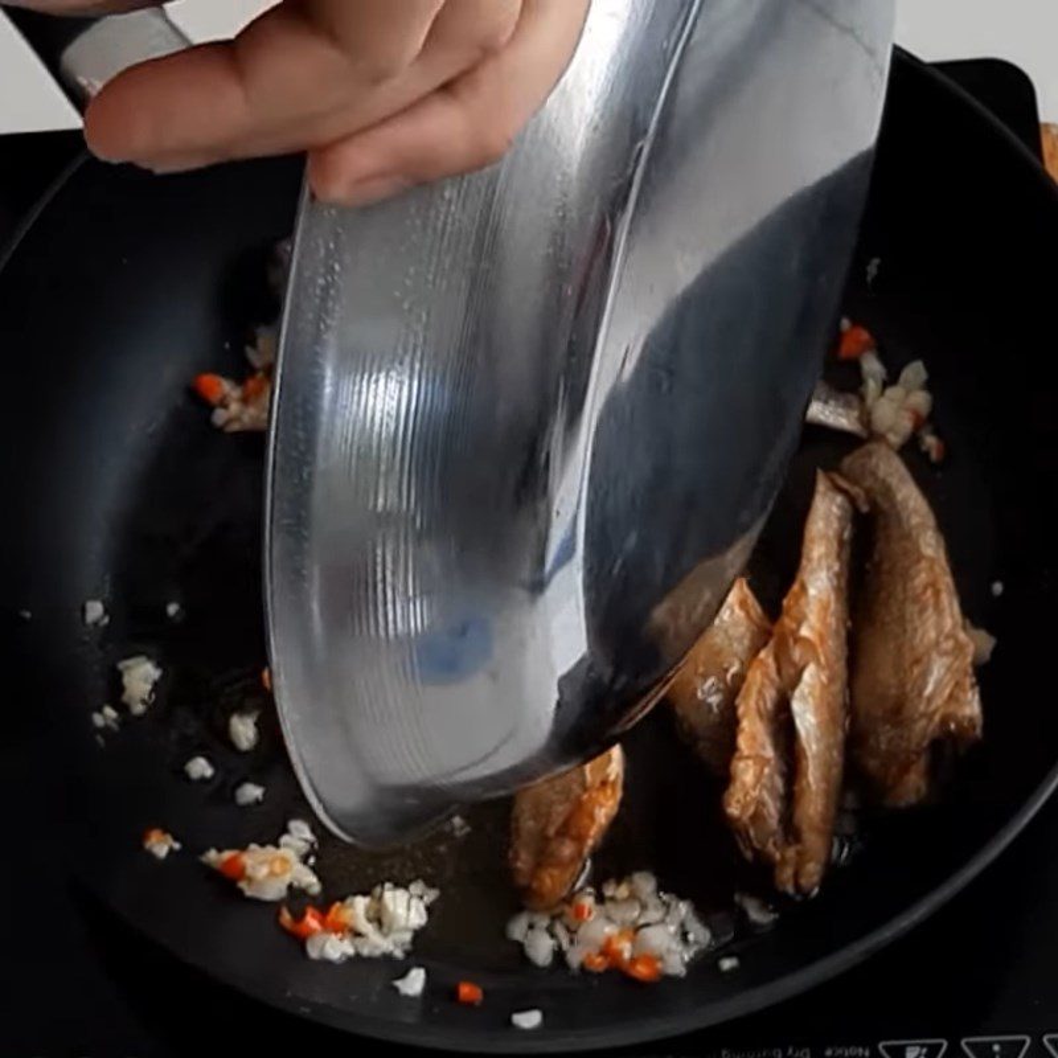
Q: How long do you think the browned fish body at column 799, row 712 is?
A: 10.0 cm
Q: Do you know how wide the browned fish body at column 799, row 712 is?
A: 2.7 cm
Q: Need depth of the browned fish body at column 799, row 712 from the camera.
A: 71.6 cm
